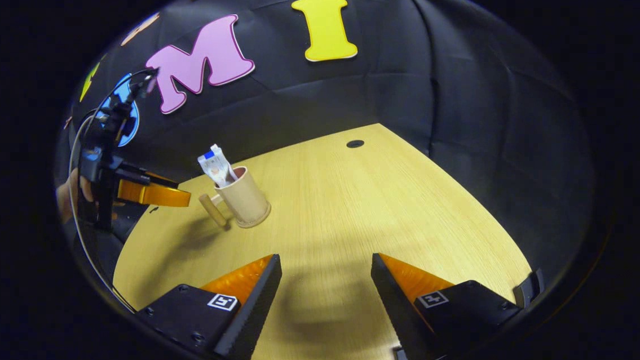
Query: Estimate the extra distance from the camera to the cup near x=245, y=199 compared with the toothpaste tube near x=214, y=166. Roughly is fine.
Result: 45 mm
Query: camera to the desktop near x=351, y=208 distance pls
Roughly is fine.
Result: 310 mm
Query: Would pixel x=212, y=266 be farther from the viewpoint than pixel x=334, y=112?
Result: no
